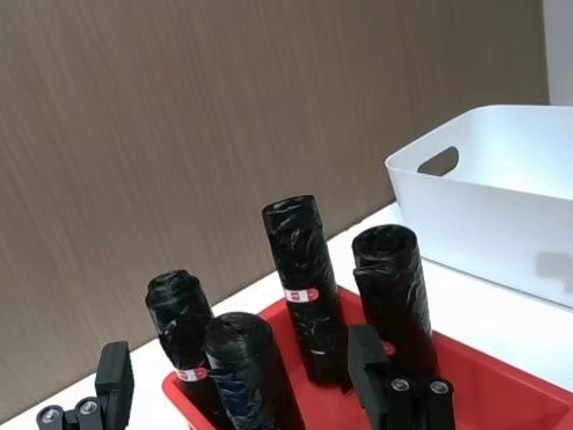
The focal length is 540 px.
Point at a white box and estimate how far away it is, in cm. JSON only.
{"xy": [538, 213], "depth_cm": 43.8}
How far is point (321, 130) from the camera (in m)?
0.666
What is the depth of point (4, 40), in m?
0.487
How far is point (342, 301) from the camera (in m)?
0.461
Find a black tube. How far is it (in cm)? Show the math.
Location: (249, 373)
Opposite edges: (223, 404), (289, 380)
Span in the image = sqrt((289 - 223)**2 + (404 - 380)**2) = 70 px
True span ~ 4.1 cm
Distance = focal length * true span / span in the image = 540 * 4.1 / 70 = 31.6 cm
